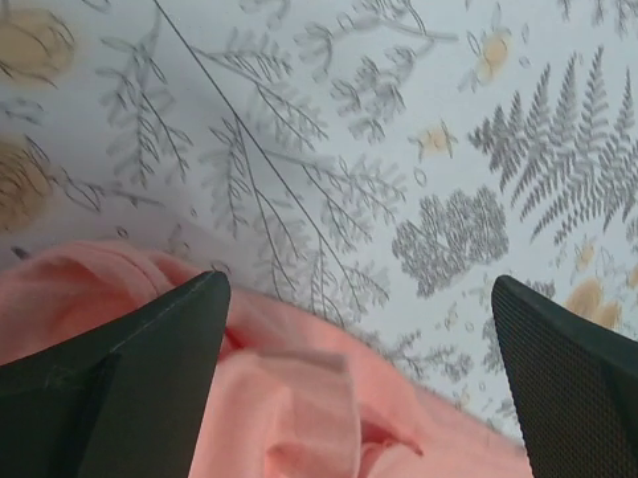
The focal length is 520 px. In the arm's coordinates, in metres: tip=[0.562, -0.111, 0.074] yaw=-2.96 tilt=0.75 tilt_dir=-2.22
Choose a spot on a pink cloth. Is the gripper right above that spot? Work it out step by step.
Pink cloth: pixel (319, 442)
Where the gripper would land: (274, 224)
Gap right in the image ~ 0.000 m
Gap up in the image ~ -0.080 m
Image right, in the arm's axes = (cos(yaw), sin(yaw)) = (cos(-2.96), sin(-2.96)) = (-0.984, -0.181)
Image up, in the arm's axes = (-sin(yaw), cos(yaw)) = (0.181, -0.984)
Move = gap right * image right + gap up * image up = 0.000 * (-0.984, -0.181) + (-0.080) * (0.181, -0.984) = (-0.014, 0.079) m
Target = tip + move = (0.562, -0.111) + (-0.014, 0.079) = (0.548, -0.032) m
Length of the move = sqrt((-0.014)**2 + 0.079**2) = 0.080 m
Lined up (within 0.02 m)? 0.080 >= 0.02, so no
